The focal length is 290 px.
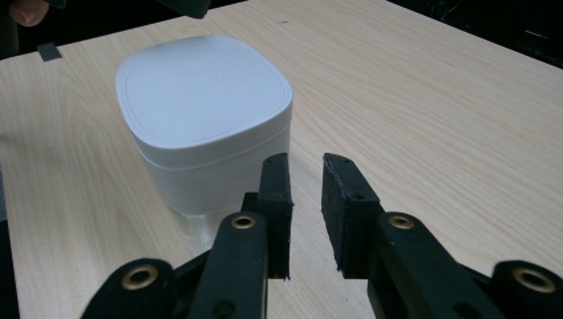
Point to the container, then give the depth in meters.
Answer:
(206, 120), 0.120 meters

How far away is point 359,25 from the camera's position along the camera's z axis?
1.475 feet

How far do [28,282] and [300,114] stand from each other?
249 mm

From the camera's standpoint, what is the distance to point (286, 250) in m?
0.077

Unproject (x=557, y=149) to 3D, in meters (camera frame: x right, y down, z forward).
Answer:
(0.264, -0.009, 0.275)

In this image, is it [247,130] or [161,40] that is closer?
[247,130]

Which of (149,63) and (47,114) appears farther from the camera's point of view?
(47,114)

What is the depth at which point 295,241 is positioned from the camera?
0.677 ft

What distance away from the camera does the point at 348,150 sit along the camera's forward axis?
26.8 centimetres

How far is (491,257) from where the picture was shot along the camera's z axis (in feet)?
0.661

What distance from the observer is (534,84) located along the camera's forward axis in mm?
350

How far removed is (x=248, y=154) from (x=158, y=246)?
0.398 feet

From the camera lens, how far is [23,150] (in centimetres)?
25.9

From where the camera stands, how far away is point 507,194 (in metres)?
0.238

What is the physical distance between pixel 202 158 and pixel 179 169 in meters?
0.011

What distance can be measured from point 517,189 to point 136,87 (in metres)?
0.294

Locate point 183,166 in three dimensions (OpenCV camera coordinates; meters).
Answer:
(-0.040, 0.003, 0.118)

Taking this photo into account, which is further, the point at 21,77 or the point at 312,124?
the point at 21,77
